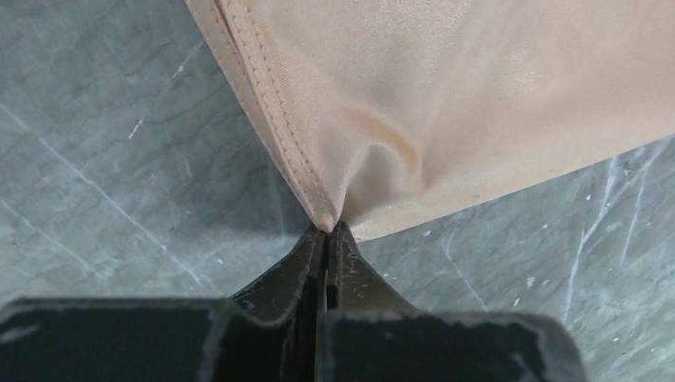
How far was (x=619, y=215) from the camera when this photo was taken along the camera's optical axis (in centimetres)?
19.3

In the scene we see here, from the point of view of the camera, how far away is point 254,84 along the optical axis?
11.9 cm

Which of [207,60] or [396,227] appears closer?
[207,60]

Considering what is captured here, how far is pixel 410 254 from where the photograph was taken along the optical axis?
172 millimetres

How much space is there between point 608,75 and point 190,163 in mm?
154

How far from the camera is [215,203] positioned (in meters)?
0.14

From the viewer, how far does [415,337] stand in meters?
0.03

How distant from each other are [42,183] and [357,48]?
10.1 cm

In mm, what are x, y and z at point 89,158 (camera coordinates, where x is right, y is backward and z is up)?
(-73, -121, 10)

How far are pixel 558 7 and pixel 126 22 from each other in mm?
133

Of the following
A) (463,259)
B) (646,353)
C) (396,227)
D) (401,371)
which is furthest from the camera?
(646,353)

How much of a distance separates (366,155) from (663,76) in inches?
4.88

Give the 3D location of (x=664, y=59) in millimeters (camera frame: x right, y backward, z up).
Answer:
(126, -152, 51)

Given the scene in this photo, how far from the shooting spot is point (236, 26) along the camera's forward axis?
111 millimetres

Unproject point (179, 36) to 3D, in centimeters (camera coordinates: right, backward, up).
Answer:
(-4.3, -11.1, 4.2)

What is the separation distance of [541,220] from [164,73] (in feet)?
0.53

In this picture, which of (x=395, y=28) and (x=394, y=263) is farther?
(x=394, y=263)

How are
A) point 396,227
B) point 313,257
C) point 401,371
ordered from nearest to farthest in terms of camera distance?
point 401,371, point 313,257, point 396,227

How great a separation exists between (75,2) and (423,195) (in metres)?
0.12

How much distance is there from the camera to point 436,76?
0.440ft

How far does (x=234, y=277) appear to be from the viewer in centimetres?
15.6

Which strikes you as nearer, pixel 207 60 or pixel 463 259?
pixel 207 60

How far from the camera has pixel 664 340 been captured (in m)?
0.27
